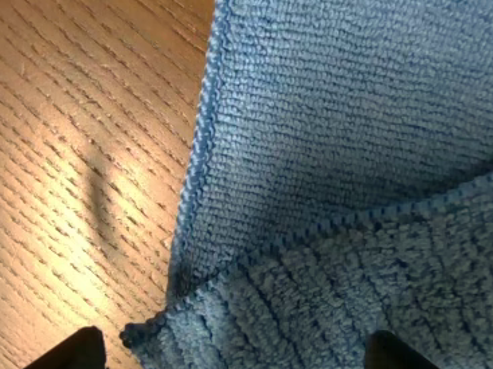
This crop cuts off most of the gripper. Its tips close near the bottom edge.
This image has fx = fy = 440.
1. Identify whether the cloth at (422,192) is left or right of the gripper in the image.
Right
2. Along the hand's up/down axis, how far is the cloth at (422,192) from the gripper's pointing line?
35mm up
3. How far into the scene is the cloth at (422,192), counting from the camera?
Roughly 93mm
